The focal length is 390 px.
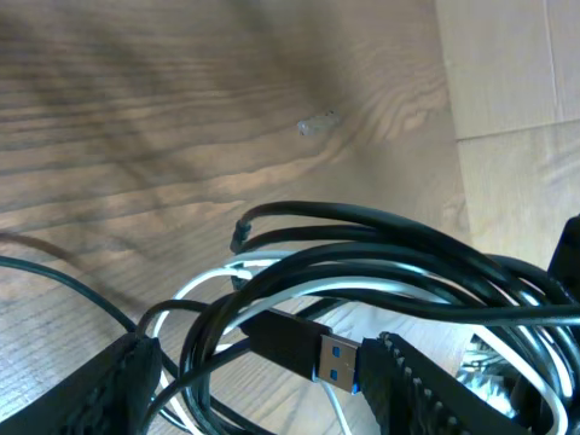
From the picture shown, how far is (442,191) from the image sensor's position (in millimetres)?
737

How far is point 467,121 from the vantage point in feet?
2.646

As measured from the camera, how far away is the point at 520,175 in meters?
0.786

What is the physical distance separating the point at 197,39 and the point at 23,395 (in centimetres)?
25.0

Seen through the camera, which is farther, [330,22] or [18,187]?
[330,22]

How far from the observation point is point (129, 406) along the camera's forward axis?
6.3 centimetres

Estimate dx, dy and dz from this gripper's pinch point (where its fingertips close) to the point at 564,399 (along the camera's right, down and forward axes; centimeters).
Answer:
(8.6, 1.8, 2.2)

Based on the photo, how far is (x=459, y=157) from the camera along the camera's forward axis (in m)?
0.837

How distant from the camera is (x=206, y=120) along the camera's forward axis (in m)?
0.287

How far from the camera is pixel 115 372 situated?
0.068 m

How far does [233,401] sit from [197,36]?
0.899 feet

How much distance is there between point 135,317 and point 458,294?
0.190 metres

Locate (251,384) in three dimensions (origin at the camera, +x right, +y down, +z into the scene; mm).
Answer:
(-31, 133, 310)

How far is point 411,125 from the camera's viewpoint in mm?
626

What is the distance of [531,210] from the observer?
795mm

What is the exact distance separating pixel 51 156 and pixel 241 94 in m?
0.163

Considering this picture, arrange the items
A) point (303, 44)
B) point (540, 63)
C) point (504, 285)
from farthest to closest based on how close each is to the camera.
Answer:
point (540, 63), point (303, 44), point (504, 285)

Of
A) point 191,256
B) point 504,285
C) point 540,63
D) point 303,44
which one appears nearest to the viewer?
point 504,285

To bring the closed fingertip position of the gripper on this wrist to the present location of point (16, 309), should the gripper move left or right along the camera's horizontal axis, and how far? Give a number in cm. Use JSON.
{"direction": "left", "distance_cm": 12.6}

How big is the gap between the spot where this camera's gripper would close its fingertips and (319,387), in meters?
0.319

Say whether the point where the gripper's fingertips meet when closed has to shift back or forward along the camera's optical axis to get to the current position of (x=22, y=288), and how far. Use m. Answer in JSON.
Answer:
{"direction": "forward", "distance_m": 0.089}

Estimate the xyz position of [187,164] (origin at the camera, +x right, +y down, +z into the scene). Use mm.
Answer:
(-72, -37, 271)

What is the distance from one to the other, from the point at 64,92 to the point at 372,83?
0.404 meters

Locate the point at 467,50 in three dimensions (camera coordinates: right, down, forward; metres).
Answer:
(0.334, -0.318, 0.765)

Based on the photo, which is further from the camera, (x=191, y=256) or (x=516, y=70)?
(x=516, y=70)

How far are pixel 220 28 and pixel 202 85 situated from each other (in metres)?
0.054

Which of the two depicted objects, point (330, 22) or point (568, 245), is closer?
point (568, 245)
